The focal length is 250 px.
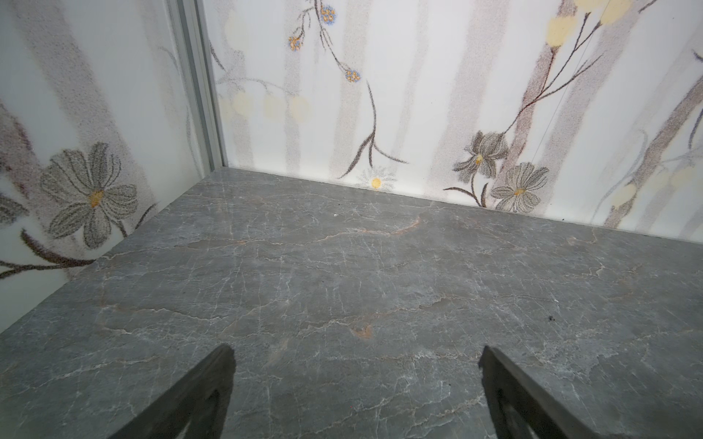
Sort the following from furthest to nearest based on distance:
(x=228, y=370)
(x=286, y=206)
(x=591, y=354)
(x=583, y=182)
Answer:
(x=583, y=182) > (x=286, y=206) > (x=591, y=354) > (x=228, y=370)

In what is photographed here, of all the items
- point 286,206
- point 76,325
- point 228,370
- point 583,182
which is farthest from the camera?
point 583,182

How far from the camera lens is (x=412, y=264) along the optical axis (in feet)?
1.012

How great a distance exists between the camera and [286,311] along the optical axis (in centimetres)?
23.4

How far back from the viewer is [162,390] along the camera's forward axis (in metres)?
0.174

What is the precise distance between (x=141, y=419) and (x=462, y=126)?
1.615 ft

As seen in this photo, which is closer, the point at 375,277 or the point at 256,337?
the point at 256,337

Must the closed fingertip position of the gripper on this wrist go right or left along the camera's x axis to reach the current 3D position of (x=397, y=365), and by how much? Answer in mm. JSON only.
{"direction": "right", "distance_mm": 33}

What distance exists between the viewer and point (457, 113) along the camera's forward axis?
43.2 centimetres

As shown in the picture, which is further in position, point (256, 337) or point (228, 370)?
point (256, 337)

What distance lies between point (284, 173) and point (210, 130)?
144 millimetres

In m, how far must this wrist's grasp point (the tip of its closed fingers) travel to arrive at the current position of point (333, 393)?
0.119

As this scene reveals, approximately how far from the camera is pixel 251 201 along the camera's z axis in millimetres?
374

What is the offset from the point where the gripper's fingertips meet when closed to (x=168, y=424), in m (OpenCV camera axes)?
(-0.049, -0.001, -0.031)

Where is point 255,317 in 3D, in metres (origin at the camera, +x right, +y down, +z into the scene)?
(-0.096, 0.087, 0.226)

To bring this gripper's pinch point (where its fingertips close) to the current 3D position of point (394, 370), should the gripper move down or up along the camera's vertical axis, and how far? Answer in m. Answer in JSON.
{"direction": "down", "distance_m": 0.069}

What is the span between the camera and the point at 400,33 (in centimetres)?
37.8

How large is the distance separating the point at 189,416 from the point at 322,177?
1.468 ft

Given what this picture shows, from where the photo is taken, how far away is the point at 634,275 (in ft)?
1.176

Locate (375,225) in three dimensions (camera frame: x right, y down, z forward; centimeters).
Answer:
(2.3, 1.2, 36.8)

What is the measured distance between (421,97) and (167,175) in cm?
43.1

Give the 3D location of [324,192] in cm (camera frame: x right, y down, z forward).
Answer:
(-6.0, -4.0, 42.7)

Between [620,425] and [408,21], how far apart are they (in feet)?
1.593

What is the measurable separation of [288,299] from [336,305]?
49mm

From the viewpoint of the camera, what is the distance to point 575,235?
42.6cm

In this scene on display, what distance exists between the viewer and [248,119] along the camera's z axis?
0.448 m

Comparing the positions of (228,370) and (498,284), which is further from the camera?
(498,284)
